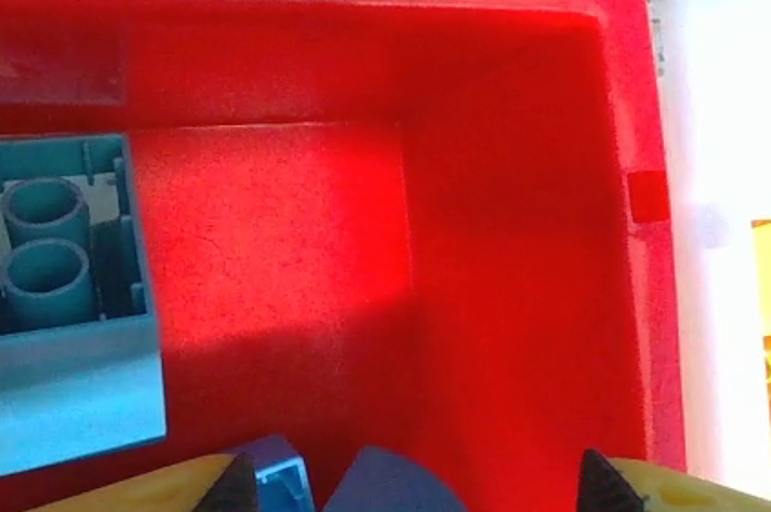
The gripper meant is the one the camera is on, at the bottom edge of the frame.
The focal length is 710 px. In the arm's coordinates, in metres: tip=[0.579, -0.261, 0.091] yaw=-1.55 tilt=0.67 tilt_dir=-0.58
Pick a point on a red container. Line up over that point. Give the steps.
Red container: pixel (399, 153)
Spot straight below the gripper: (295, 406)
Offset right in the picture ≈ 0.023 m
Offset up in the picture ≈ 0.058 m
Picture right, in the arm's axes = (cos(yaw), sin(yaw)) = (cos(-1.55), sin(-1.55)) = (0.021, -1.000)
Picture up, in the arm's axes = (-sin(yaw), cos(yaw)) = (1.000, 0.021)
Move = offset right × picture right + offset up × picture up = 0.023 × (0.021, -1.000) + 0.058 × (1.000, 0.021) = (0.058, -0.022) m
Goal = tip + move = (0.579, -0.261) + (0.058, -0.022) = (0.637, -0.283) m
Distance to move = √(0.058² + (-0.022)²) = 0.062 m
Lined up before the move (within 0.02 m)? 0.062 ≥ 0.02, so no
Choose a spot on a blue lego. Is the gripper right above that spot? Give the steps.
Blue lego: pixel (42, 360)
Spot straight below the gripper: (295, 406)
Offset right in the picture ≈ -0.047 m
Offset up in the picture ≈ 0.016 m
Picture right, in the arm's axes = (cos(yaw), sin(yaw)) = (cos(-1.55), sin(-1.55)) = (0.021, -1.000)
Picture up, in the arm's axes = (-sin(yaw), cos(yaw)) = (1.000, 0.021)
Move = offset right × picture right + offset up × picture up = -0.047 × (0.021, -1.000) + 0.016 × (1.000, 0.021) = (0.015, 0.047) m
Goal = tip + move = (0.579, -0.261) + (0.015, 0.047) = (0.594, -0.214) m
Distance to move = √(0.015² + 0.047²) = 0.049 m
Lined up (within 0.02 m)? 0.049 ≥ 0.02, so no
